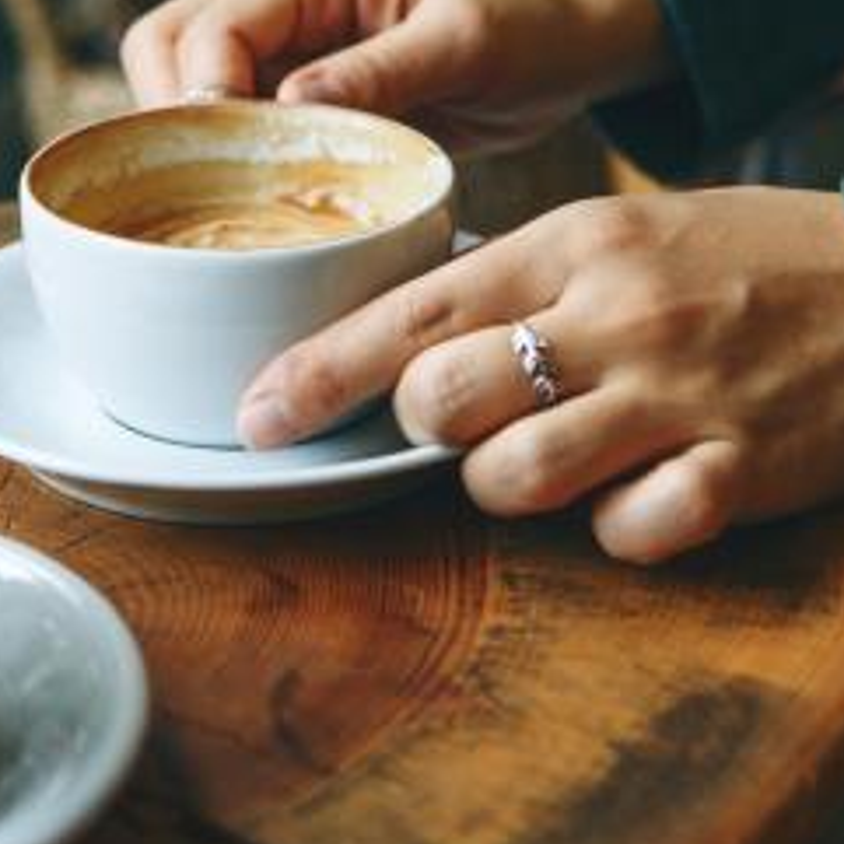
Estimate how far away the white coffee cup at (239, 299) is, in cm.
69.2
